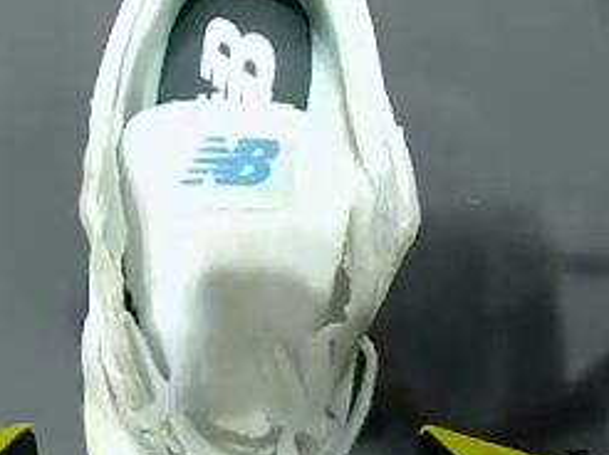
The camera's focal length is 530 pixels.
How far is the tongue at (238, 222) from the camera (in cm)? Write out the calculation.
Physical size: about 9.4 cm
Endpoints: (238, 105), (238, 431)
Size in the image = 431 - 105 = 326 px
Depth = focal length * physical size / size in the image = 530 * 9.4 / 326 = 15.3 cm
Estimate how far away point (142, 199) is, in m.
0.145
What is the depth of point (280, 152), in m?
0.146
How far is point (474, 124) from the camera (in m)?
0.242
